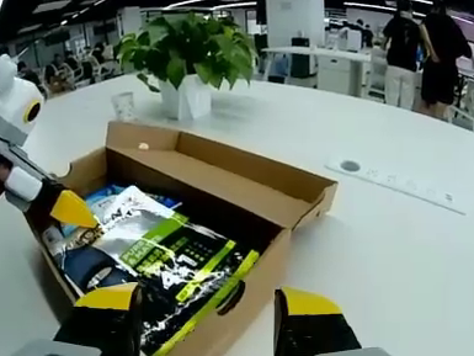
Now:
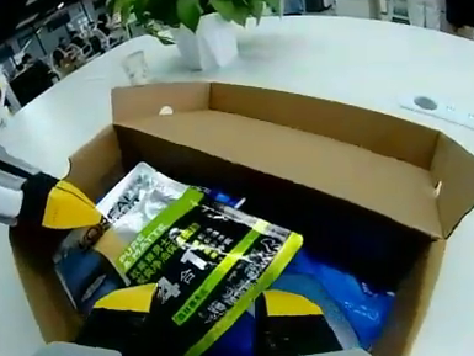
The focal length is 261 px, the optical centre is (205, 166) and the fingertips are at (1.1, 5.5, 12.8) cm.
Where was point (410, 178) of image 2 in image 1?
[298, 205]
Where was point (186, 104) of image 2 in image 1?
[159, 144]
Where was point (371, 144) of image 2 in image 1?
[285, 189]
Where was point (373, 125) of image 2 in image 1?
[287, 175]
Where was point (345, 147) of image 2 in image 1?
[267, 189]
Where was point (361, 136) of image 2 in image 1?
[278, 182]
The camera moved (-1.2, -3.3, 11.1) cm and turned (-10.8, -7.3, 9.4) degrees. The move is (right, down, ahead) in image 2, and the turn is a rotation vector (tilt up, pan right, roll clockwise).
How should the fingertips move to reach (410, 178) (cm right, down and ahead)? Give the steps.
Match in image 1: (298, 205)
Lens distortion: too large to triangulate
Depth by eye ≈ 15.3 cm
Right of the camera ≈ 15.6 cm
Down from the camera ≈ 0.9 cm
Offset = (right, down, depth) - fingertips = (15.6, 0.9, 15.3) - (1.1, 5.5, 12.8) = (14.5, -4.6, 2.5) cm
Between the fingers? no
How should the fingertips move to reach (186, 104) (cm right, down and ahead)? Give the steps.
Match in image 1: (159, 144)
Lens distortion: small
With the camera's turn undone = (159, 144) rotated by (10.8, 7.3, -9.4) degrees = (185, 99)
Parallax in y = 99 - 104 = -5 px, too small to triangulate
Depth by eye ≈ 33.2 cm
Right of the camera ≈ -2.4 cm
Down from the camera ≈ -8.1 cm
Offset = (right, down, depth) - fingertips = (-2.4, -8.1, 33.2) - (1.1, 5.5, 12.8) = (-3.5, -13.6, 20.4) cm
Between the fingers? no
